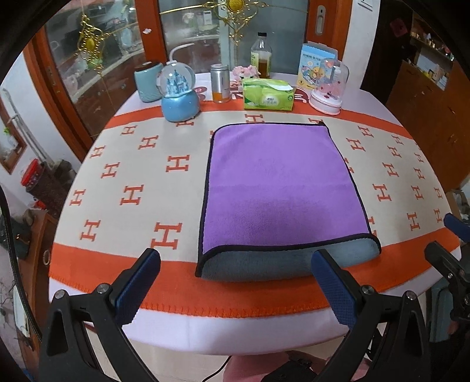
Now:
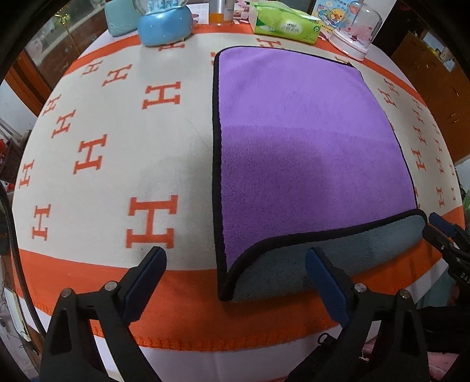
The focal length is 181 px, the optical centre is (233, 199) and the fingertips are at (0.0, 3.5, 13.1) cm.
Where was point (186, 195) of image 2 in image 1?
[187, 223]
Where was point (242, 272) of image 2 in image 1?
[207, 260]
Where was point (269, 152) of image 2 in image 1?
[234, 201]
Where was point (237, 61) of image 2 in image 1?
[225, 139]
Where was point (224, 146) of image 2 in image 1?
[209, 198]
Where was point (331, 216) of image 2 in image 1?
[270, 238]
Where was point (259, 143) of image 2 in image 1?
[229, 196]
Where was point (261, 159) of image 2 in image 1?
[229, 205]
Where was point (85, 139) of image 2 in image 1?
[128, 185]
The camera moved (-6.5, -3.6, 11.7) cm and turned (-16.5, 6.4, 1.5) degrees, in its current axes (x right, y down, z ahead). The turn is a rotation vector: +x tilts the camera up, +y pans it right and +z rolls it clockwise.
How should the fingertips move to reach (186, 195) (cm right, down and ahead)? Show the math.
Same point in image 1: (187, 223)
Lens distortion: small
With the camera's turn undone = (187, 223) rotated by (16.5, -6.4, -1.5) degrees = (164, 172)
Disparity in y = 172 - 195 = -23 px
Pixels from centre = 172 - 199 = -27 px
Depth = (focal length * move down - pixels from centre * move ahead) / disparity = (181 * (-3.6) - (-27) * 11.7) / (-23) = (-651.6 - (-315.9)) / (-23) = -335.7 / (-23) = 14.6 cm
Right of the camera = (x - centre x) * depth / focal length = (186 - 233) * 14.6 / 181 = -3.8 cm
Down from the camera = (y - centre y) * depth / focal length = (195 - 199) * 14.6 / 181 = -0.3 cm
Offset = (right, down, depth) - fingertips = (-3.8, -0.3, 14.6) - (0.0, 3.5, 13.1) = (-3.8, -3.8, 1.5) cm
Between the fingers? no
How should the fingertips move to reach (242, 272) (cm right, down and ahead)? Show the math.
Same point in image 1: (207, 260)
Lens distortion: small
With the camera's turn undone = (207, 260) rotated by (16.5, -6.4, -1.5) degrees = (189, 207)
Disparity in y = 207 - 272 = -65 px
Pixels from centre = 207 - 199 = 8 px
Depth = (focal length * move down - pixels from centre * move ahead) / disparity = (181 * (-3.6) - 8 * 11.7) / (-65) = (-651.6 - 93.6) / (-65) = -745.2 / (-65) = 11.5 cm
Right of the camera ~ 0.5 cm
Down from the camera ~ 5.0 cm
Offset = (right, down, depth) - fingertips = (0.5, 5.0, 11.5) - (0.0, 3.5, 13.1) = (0.5, 1.5, -1.6) cm
Between the fingers? maybe
